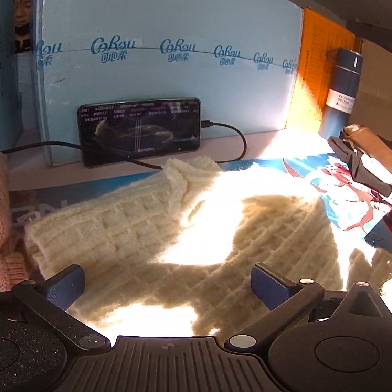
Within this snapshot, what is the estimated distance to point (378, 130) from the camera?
561 millimetres

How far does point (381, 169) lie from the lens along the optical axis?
0.35 metres

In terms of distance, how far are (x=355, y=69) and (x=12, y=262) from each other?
0.63 m

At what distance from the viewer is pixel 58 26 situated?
0.629 feet

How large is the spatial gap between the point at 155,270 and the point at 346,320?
4.45 inches

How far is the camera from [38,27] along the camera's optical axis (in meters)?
0.18

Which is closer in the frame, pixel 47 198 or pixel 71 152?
pixel 47 198

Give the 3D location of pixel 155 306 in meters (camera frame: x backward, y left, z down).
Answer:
(-0.131, 0.021, 0.061)

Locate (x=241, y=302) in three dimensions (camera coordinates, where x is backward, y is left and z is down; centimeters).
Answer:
(-13.5, -2.6, 5.9)

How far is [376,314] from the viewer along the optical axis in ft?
0.22

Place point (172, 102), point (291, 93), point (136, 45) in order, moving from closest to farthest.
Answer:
point (136, 45) < point (172, 102) < point (291, 93)

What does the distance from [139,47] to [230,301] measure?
273 millimetres

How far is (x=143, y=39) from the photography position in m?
0.25

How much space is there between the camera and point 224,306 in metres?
0.13

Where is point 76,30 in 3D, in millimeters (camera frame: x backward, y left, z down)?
(-206, 118, -175)

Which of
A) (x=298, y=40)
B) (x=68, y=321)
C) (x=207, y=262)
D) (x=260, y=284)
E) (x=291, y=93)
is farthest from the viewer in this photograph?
(x=291, y=93)

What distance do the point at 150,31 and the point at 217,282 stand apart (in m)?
0.27

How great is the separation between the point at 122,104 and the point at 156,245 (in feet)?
0.60

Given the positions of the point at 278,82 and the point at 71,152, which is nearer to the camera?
the point at 71,152

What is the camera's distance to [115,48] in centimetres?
24.1

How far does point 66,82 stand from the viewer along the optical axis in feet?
0.75

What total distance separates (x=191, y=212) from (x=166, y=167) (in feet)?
0.14
